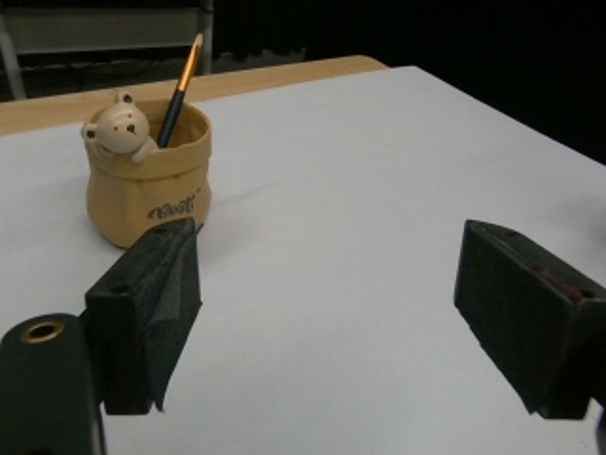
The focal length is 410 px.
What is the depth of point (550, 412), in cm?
7.1
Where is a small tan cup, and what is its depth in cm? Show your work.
Location: (146, 194)
Opposite edges: (90, 178), (207, 172)
Apparent size = sqrt((207 - 90)**2 + (178 - 172)**2) = 117 px
Physical size ~ 7.4 cm
Distance = focal length * physical size / apparent size = 410 * 7.4 / 117 = 25.9 cm
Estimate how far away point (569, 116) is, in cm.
74.5
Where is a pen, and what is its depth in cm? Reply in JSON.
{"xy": [177, 99], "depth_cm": 28.3}
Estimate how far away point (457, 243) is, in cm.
35.2
